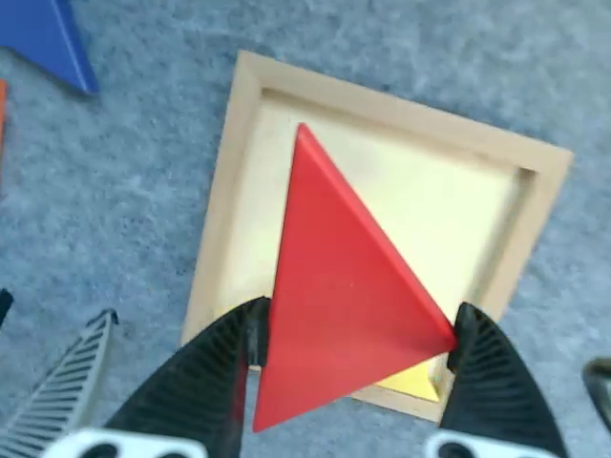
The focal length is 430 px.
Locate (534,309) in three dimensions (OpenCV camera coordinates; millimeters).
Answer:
(88, 33, 176)

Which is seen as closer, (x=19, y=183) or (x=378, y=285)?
(x=378, y=285)

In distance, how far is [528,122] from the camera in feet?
0.513

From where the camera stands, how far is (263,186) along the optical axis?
6.56 inches

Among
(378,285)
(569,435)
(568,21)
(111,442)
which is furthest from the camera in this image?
(569,435)

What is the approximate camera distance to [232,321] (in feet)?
0.348

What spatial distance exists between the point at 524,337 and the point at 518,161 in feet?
0.248

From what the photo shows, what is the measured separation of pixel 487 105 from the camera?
15.6 centimetres

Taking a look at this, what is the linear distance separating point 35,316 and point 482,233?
0.193 m

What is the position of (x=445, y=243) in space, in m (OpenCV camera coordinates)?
(0.050, 0.006, 0.168)

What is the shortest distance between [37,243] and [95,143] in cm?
5.2

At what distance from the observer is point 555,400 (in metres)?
0.187

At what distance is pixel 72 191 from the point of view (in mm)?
173

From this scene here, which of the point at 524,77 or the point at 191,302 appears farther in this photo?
the point at 191,302

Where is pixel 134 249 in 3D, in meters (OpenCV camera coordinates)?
(-0.076, 0.008, 0.179)

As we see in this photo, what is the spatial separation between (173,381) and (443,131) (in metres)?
0.117

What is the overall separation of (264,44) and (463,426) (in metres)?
0.135

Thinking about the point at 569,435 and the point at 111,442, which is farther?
the point at 569,435

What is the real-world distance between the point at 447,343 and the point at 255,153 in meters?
0.096

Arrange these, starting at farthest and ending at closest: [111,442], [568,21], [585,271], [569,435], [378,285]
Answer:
[569,435], [585,271], [568,21], [378,285], [111,442]

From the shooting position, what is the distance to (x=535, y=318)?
0.177 meters

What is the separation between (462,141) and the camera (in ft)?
0.498

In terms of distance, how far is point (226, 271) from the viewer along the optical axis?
0.175 m
